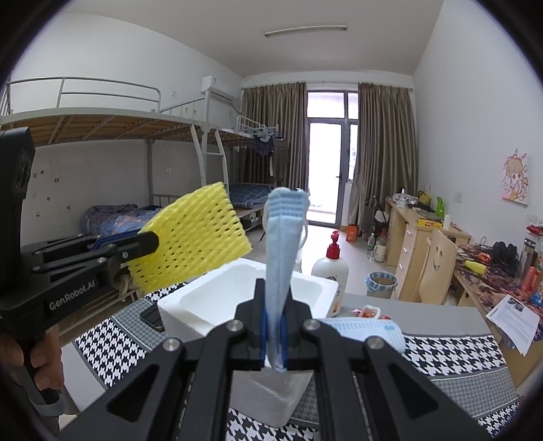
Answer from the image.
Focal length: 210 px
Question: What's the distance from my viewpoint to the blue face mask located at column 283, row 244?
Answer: about 0.09 meters

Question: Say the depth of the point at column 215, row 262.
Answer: about 0.17 meters

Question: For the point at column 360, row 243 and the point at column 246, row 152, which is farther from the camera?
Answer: the point at column 246, row 152

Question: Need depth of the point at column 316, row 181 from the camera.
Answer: about 3.73 meters

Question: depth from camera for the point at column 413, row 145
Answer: about 2.69 meters

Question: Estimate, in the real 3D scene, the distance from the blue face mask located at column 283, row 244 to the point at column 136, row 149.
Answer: about 2.72 meters

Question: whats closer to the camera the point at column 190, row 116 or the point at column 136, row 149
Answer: the point at column 136, row 149

